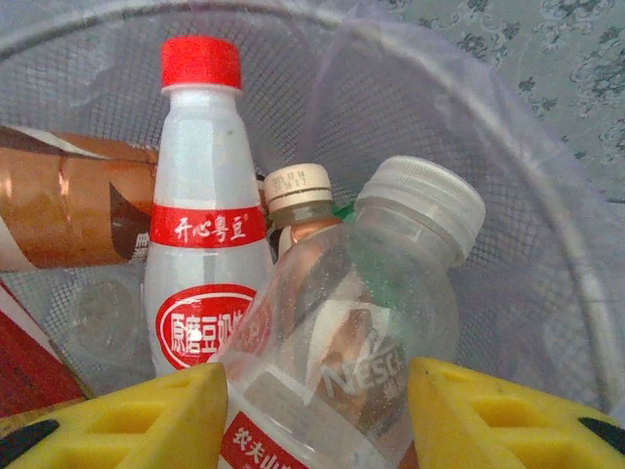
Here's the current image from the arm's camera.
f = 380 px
If a level laser beam moves downward across the image from its top, which of the beige-capped bottle near x=298, y=191 or the red cap near x=201, y=63 does it cross first?
[a] the red cap [b] the beige-capped bottle
[a] the red cap

If every pixel's x is replaced by image width minus x, does the beige-capped bottle near x=298, y=191 then sit to the right or left of the white cap near x=426, y=199?
[a] left [b] right
[b] right

With zero at the image's left edge, would a horizontal ruler reading at the white cap near x=426, y=199 exceed one at the beige-capped bottle near x=298, y=191?
[a] yes [b] no
[a] yes

Starting a slow downward pan at the top of the picture, which would a viewer see before the other: the red cap near x=201, y=63 or the copper-brown bottle near x=68, y=210?
[a] the copper-brown bottle [b] the red cap
[b] the red cap

If the red cap near x=201, y=63 were turned to face toward the copper-brown bottle near x=68, y=210, which way would it face in the image, left or right?
[a] left [b] right
[a] left

